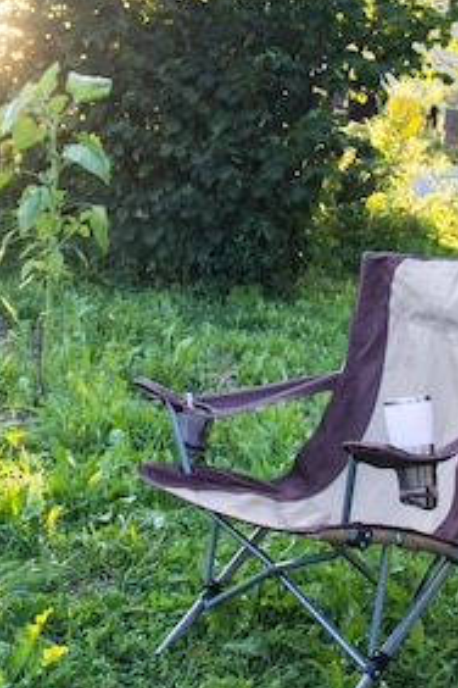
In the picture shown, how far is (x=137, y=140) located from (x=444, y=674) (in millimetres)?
4846

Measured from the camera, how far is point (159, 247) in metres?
6.93

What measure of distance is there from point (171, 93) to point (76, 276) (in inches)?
49.4

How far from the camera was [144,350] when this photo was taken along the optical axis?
499 centimetres

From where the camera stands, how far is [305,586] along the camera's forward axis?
9.91 ft

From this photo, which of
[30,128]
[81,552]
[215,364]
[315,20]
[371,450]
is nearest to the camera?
[371,450]

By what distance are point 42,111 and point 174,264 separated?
2934mm

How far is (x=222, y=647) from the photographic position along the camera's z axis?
2699 mm

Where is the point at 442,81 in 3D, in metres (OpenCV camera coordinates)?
(1.48, -1.83, 7.89)

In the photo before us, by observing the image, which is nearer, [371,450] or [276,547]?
[371,450]

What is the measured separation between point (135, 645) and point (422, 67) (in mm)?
5485

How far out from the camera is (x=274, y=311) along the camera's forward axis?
6212 mm

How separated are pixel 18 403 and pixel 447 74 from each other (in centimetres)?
493

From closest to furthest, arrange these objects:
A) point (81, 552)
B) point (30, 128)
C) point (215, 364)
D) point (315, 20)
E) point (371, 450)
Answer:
point (371, 450) → point (81, 552) → point (30, 128) → point (215, 364) → point (315, 20)

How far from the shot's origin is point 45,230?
4222 millimetres

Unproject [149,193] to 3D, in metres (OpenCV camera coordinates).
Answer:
(-0.48, -0.92, 6.92)

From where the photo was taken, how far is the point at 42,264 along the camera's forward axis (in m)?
4.36

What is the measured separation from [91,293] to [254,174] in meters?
1.33

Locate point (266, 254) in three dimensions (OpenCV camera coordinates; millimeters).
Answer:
(229, -546, 6958)

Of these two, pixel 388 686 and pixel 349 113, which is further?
pixel 349 113

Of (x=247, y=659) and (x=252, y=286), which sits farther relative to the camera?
(x=252, y=286)

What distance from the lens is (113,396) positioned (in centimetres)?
411

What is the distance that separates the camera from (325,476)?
2.98m
